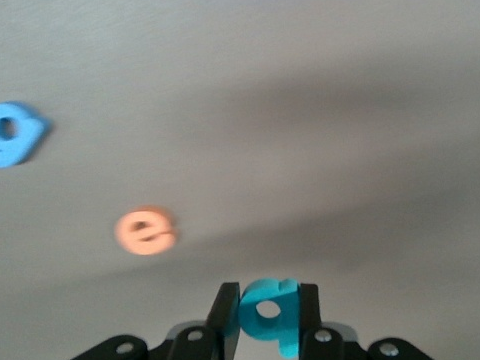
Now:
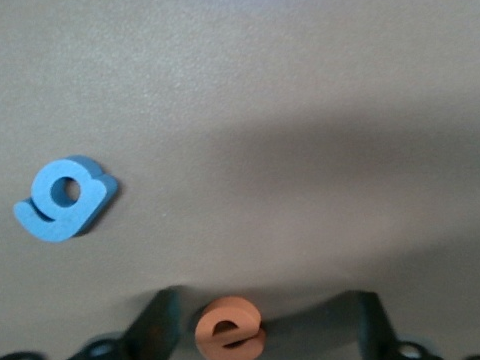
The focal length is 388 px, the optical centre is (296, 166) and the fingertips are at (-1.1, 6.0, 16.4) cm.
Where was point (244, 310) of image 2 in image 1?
[159, 213]
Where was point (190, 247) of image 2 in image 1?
[113, 169]
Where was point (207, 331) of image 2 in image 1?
[126, 229]
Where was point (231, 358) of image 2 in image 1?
[145, 248]
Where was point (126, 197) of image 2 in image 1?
[57, 133]
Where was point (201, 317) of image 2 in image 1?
[121, 219]
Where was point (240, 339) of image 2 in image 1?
[154, 234]
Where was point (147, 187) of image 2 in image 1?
[75, 125]
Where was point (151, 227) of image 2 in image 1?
[81, 155]
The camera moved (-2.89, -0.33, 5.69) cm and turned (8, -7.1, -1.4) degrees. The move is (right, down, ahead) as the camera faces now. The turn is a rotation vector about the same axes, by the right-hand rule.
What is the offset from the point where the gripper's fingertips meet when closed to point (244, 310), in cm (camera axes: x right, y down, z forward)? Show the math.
In image 1: (159, 213)
Lens distortion: small
Corrected for the turn = (159, 213) rotated by (-8, 7.1, 1.4) degrees = (207, 264)
Shift in y = 264 - 310 = -46 px
Pixels from centre = 264 - 166 = 98 px
Depth = (focal length * move down - pixels from centre * move ahead) / shift = (388 * (-0.33) - 98 * 5.69) / (-46) = (-128.04 - 557.62) / (-46) = -685.66 / (-46) = 14.9 cm
Right of the camera = (x - centre x) * depth / focal length = (244 - 296) * 14.9 / 388 = -2.0 cm
Down from the camera = (y - centre y) * depth / focal length = (310 - 166) * 14.9 / 388 = 5.5 cm
Offset = (right, down, depth) - fingertips = (-2.0, 5.5, 14.9) - (-1.1, 6.0, 16.4) = (-0.9, -0.5, -1.5) cm
Between the fingers? yes
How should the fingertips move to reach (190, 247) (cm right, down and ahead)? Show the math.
In image 1: (113, 169)
Lens distortion: small
Corrected for the turn = (113, 169) rotated by (-8, 7.1, 1.4) degrees = (167, 218)
Shift in y = 218 - 247 = -29 px
Pixels from centre = 218 - 166 = 52 px
Depth = (focal length * move down - pixels from centre * move ahead) / shift = (388 * (-0.33) - 52 * 5.69) / (-29) = (-128.04 - 295.88) / (-29) = -423.92 / (-29) = 14.6 cm
Right of the camera = (x - centre x) * depth / focal length = (190 - 296) * 14.6 / 388 = -4.0 cm
Down from the camera = (y - centre y) * depth / focal length = (247 - 166) * 14.6 / 388 = 3.0 cm
Offset = (right, down, depth) - fingertips = (-4.0, 3.0, 14.6) - (-1.1, 6.0, 16.4) = (-2.9, -3.0, -1.8) cm
Between the fingers? no
